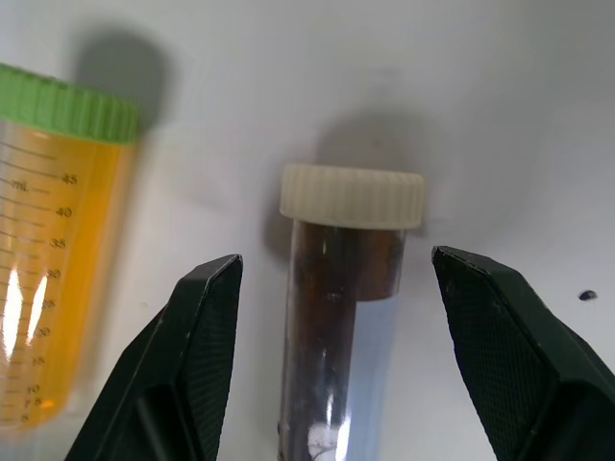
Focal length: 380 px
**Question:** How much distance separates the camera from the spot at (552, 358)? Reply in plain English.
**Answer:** Depth: 5.9 cm.

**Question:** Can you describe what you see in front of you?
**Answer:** Two capped tubes, a dark brown one with a cream cap and an orange one with a green cap and printed graduations, are on a pale surface, with my black gripper fingers in the foreground.

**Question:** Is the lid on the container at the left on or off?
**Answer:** On, it's closed

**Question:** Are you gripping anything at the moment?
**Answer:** No, my black fingers are open and nothing is held between them.

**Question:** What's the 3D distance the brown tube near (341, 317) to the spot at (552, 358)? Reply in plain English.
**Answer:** The distance is about 4.6 cm.

